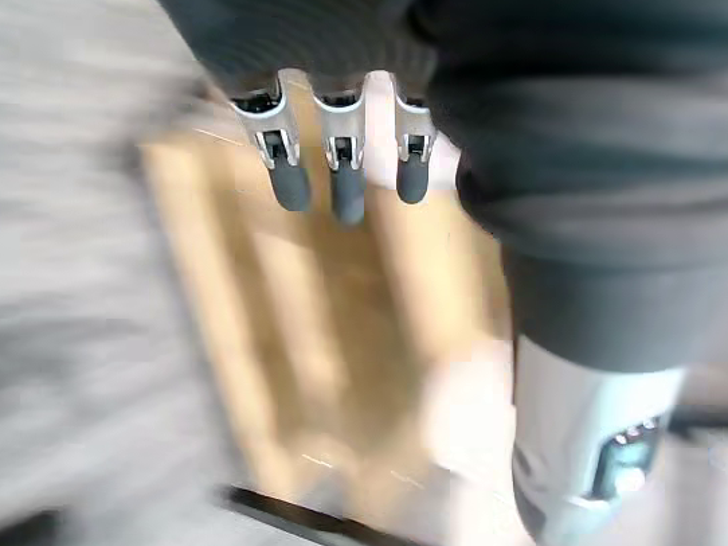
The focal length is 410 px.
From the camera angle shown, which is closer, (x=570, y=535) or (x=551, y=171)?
(x=551, y=171)

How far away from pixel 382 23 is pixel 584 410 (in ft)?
0.225

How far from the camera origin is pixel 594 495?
71 millimetres

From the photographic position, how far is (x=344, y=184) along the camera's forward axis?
16.7cm

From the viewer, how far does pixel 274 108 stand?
0.124 meters

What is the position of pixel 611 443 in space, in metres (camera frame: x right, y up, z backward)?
(0.040, -0.028, -0.065)

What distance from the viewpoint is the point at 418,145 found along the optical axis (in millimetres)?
155

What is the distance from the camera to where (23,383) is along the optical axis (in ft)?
1.580

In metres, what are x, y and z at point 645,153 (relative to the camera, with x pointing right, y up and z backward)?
(0.031, 0.013, -0.044)

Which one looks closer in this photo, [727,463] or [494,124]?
[494,124]

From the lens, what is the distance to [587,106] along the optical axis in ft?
0.145

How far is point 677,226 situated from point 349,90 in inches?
3.72

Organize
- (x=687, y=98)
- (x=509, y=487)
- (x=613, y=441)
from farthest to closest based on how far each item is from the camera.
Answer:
(x=509, y=487), (x=613, y=441), (x=687, y=98)

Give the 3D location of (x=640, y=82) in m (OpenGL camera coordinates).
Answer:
(0.029, 0.020, -0.042)

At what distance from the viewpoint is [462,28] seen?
51 mm

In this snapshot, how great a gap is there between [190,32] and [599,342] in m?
0.086

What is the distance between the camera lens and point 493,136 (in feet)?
0.173

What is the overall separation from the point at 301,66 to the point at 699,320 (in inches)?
3.08

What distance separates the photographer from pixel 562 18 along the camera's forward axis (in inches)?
1.64

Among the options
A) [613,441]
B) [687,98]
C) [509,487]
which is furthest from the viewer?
[509,487]

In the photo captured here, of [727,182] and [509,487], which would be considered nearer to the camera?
[727,182]

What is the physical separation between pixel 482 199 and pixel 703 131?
26 mm
